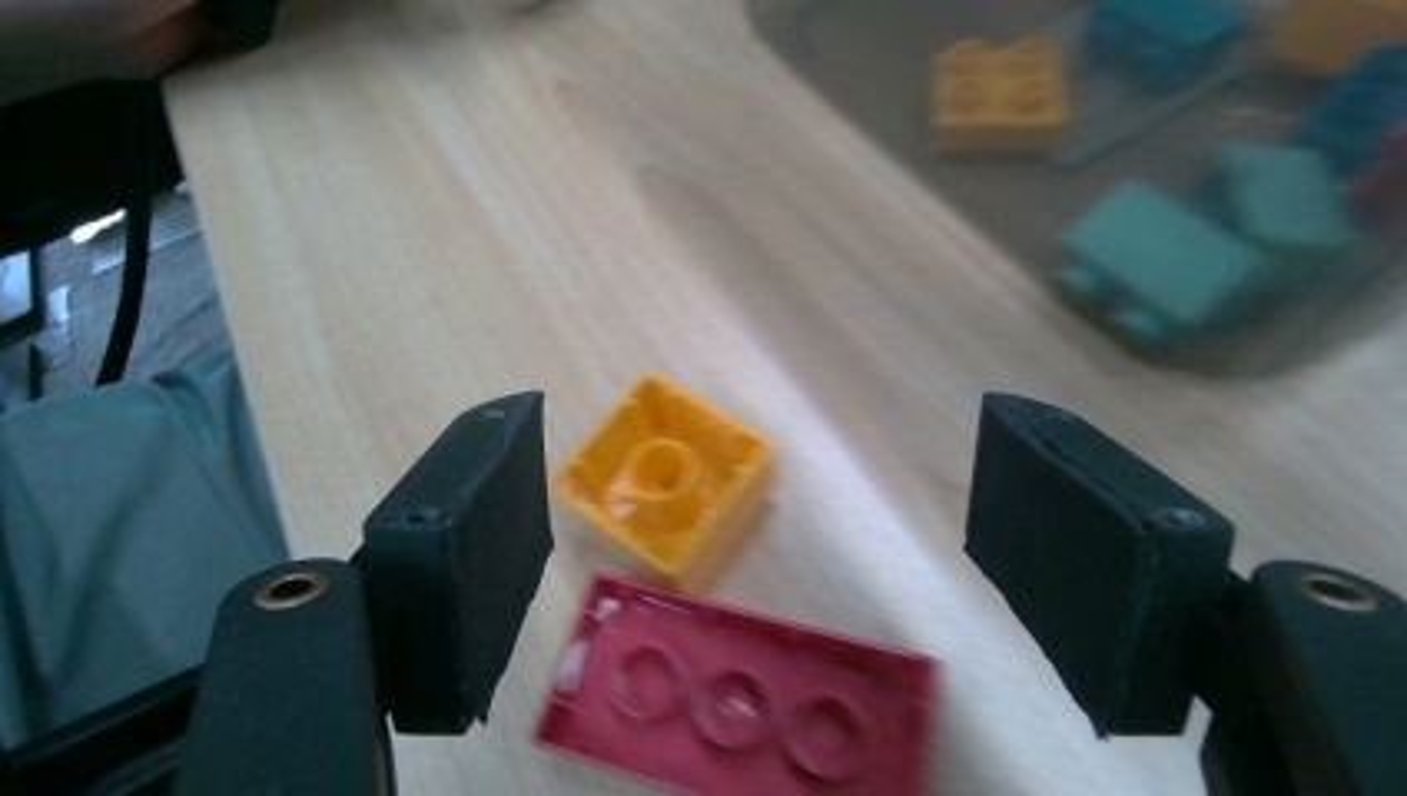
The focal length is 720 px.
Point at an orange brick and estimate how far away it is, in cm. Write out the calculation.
Pixel: (665, 482)
Edges: (601, 423), (747, 533)
Span in the image = sqrt((747 - 601)^2 + (533 - 423)^2) = 183 px
True span ≈ 3.6 cm
Distance from the camera = focal length * true span / span in the image = 720 * 3.6 / 183 = 14.2 cm
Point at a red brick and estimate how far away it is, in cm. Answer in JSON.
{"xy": [741, 704], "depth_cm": 12.4}
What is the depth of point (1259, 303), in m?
0.152
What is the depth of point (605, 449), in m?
0.142
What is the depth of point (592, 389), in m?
0.176
